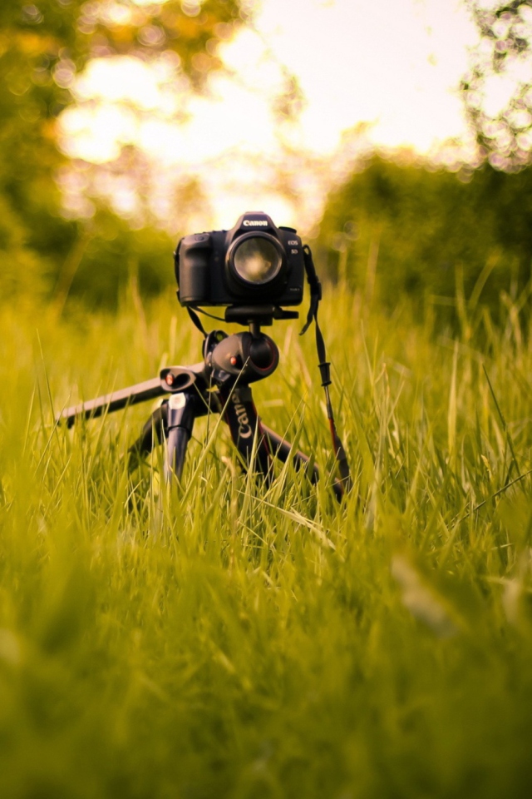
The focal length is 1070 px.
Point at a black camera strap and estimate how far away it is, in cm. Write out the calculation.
Pixel: (324, 367)
Edges: (304, 245), (344, 492)
Size in the image = √((344 - 304)² + (492 - 245)²) = 250 px
True size ≈ 29.9 cm
Distance = focal length × true size / size in the image = 1070 × 29.9 / 250 = 128.0 cm
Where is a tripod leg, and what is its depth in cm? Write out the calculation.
Pixel: (179, 431)
Edges: (169, 479), (185, 391)
Size in the image = √((185 - 169)² + (479 - 391)²) = 89 px
True size ≈ 10.8 cm
Distance = focal length × true size / size in the image = 1070 × 10.8 / 89 = 129.8 cm
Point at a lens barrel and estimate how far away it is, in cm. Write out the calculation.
Pixel: (255, 260)
Edges: (227, 265), (283, 254)
Size in the image = √((283 - 227)² + (265 - 254)²) = 57 px
True size ≈ 6.7 cm
Distance = focal length × true size / size in the image = 1070 × 6.7 / 57 = 125.8 cm
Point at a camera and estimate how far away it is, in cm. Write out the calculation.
Pixel: (241, 265)
Edges: (176, 271), (302, 260)
Size in the image = √((302 - 176)² + (271 - 260)²) = 126 px
True size ≈ 14.9 cm
Distance = focal length × true size / size in the image = 1070 × 14.9 / 126 = 126.5 cm
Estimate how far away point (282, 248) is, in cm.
123.8
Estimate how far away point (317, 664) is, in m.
0.923
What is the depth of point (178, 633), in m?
0.971
